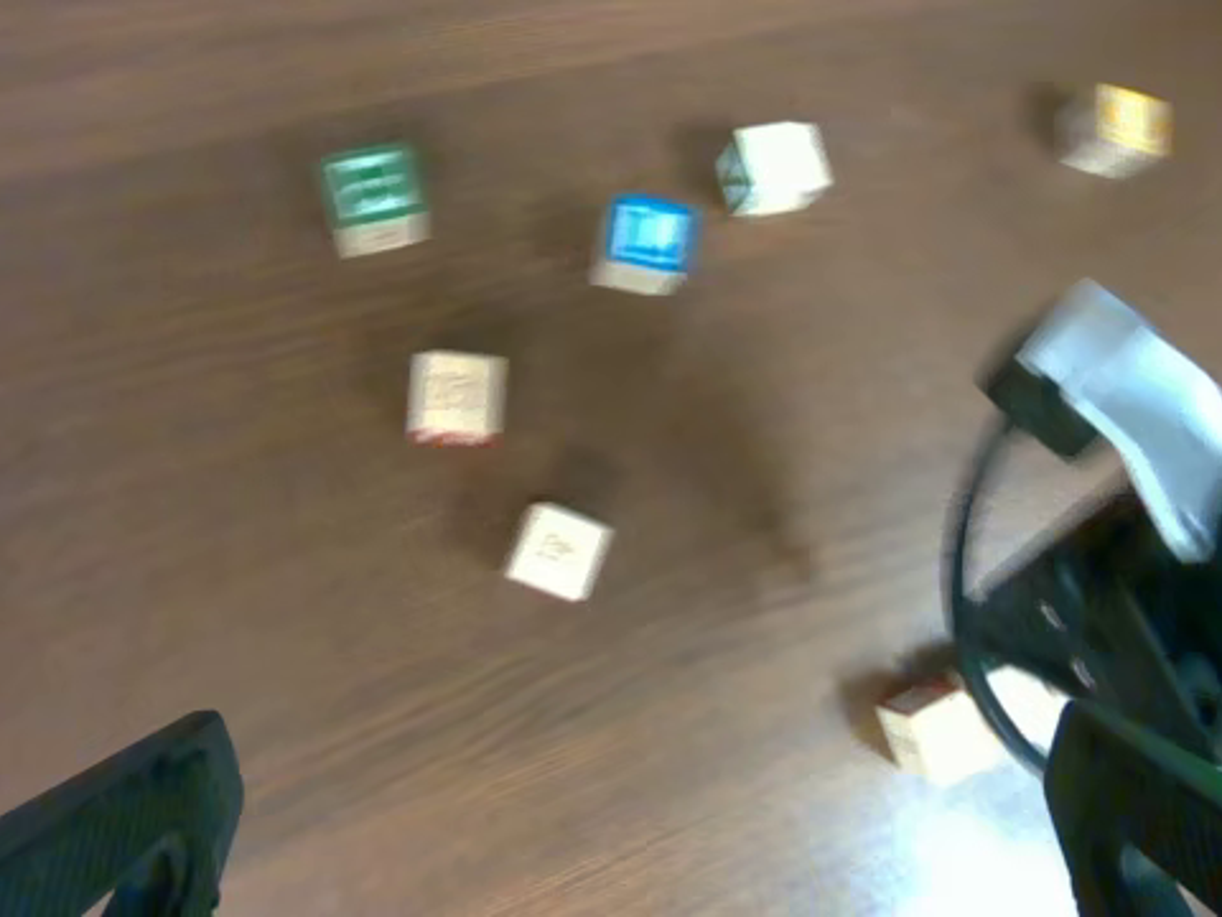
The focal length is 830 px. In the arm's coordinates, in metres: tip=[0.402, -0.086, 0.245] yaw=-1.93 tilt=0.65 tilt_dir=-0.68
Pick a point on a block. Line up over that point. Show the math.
Block: pixel (372, 179)
Going straight down, the gripper lands at: (499, 636)
Offset right in the picture ≈ -0.058 m
Offset up in the picture ≈ 0.177 m
Picture right, in the arm's axes = (cos(yaw), sin(yaw)) = (cos(-1.93), sin(-1.93)) = (-0.352, -0.936)
Picture up, in the arm's axes = (-sin(yaw), cos(yaw)) = (0.936, -0.352)
Move = offset right × picture right + offset up × picture up = -0.058 × (-0.352, -0.936) + 0.177 × (0.936, -0.352) = (0.186, -0.008) m
Target = tip + move = (0.402, -0.086) + (0.186, -0.008) = (0.588, -0.094) m
Distance to move = √(0.186² + (-0.008)²) = 0.186 m
Lined up before moving (within 0.02 m)? 0.186 ≥ 0.02, so no
